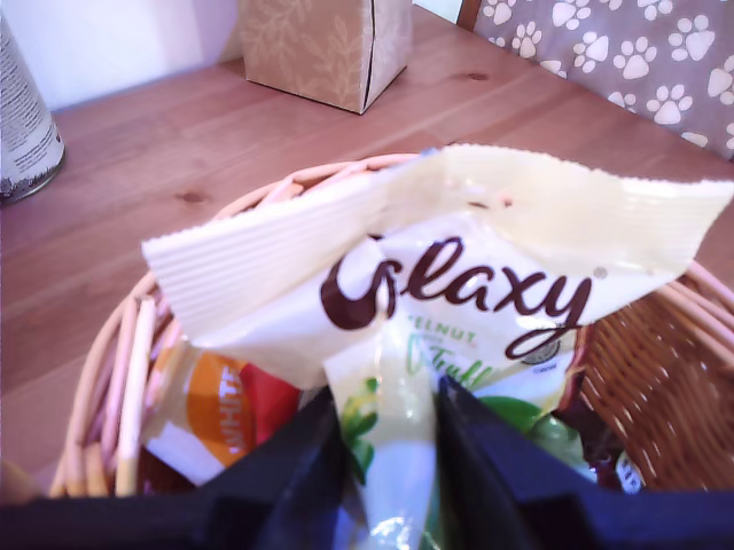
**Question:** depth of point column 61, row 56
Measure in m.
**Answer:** About 0.385 meters.

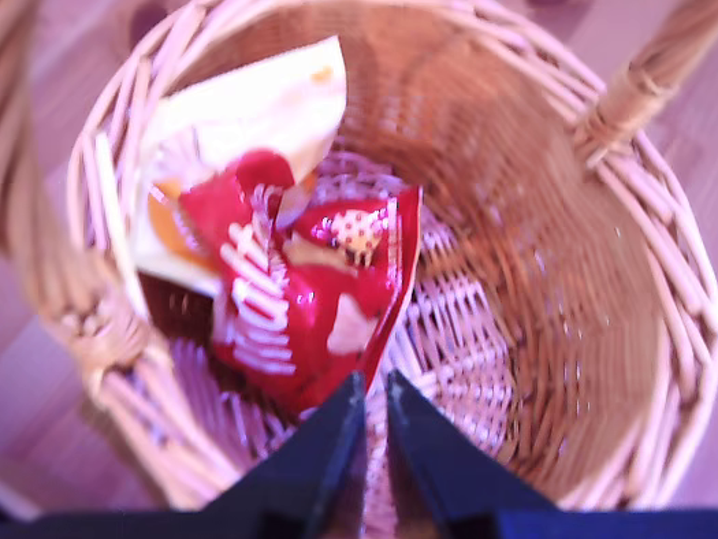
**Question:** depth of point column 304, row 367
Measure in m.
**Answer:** About 0.225 meters.

